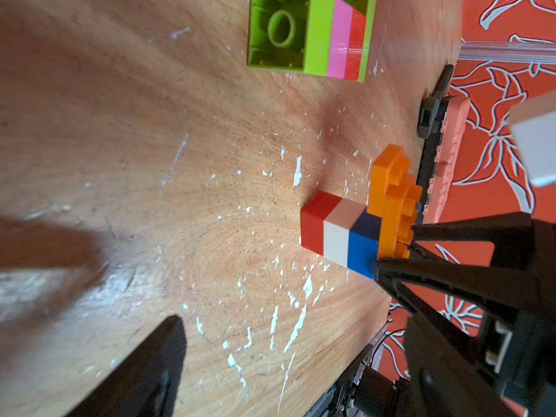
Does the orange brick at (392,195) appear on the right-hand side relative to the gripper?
Yes
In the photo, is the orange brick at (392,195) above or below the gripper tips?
Above
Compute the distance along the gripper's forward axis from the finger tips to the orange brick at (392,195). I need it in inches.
2.9
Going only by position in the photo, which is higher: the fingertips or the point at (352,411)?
The fingertips
